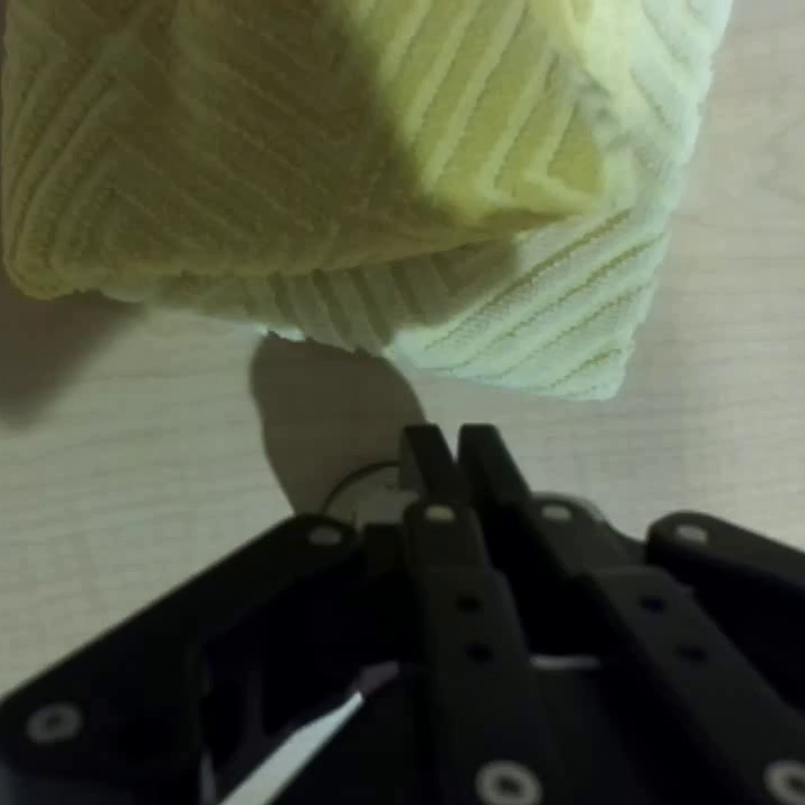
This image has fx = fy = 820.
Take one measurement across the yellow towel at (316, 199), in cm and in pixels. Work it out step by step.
Real size ≈ 17.5 cm
Opposite edges: (3, 199), (676, 199)
Size in the image = 676 - 3 = 673 px
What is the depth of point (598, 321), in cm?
22.0
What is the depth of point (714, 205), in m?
0.245
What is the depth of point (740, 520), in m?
0.256
